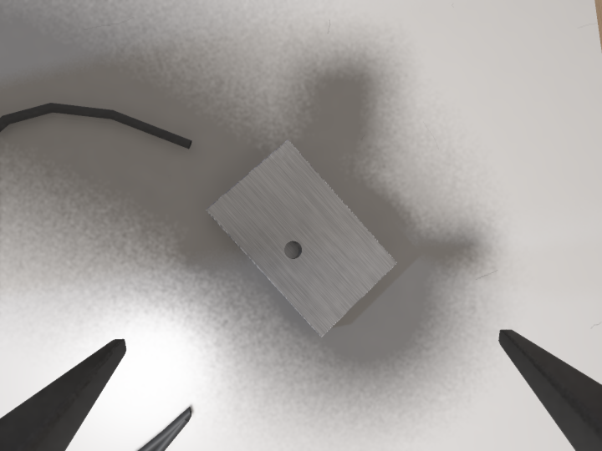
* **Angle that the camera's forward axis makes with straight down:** 10°
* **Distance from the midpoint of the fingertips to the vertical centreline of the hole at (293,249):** 26 mm
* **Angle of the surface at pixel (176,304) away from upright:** 90°
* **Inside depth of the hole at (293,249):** 10 mm
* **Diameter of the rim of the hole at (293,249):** 9 mm
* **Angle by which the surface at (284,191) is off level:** 0°
